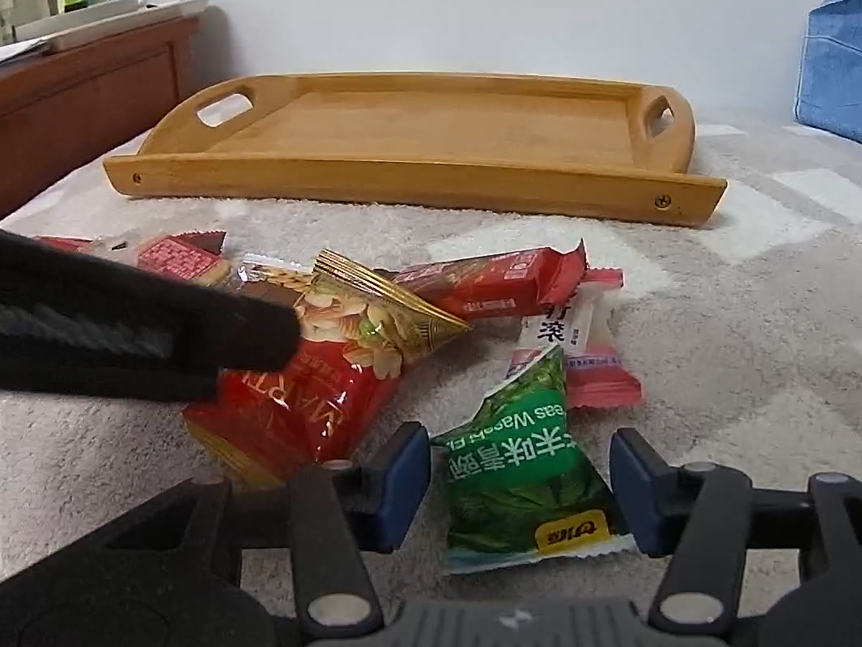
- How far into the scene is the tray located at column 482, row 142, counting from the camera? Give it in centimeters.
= 39.3
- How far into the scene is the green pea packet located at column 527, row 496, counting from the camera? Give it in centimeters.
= 15.3
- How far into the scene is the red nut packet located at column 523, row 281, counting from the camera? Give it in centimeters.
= 20.4
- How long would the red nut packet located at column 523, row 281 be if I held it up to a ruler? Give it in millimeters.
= 58
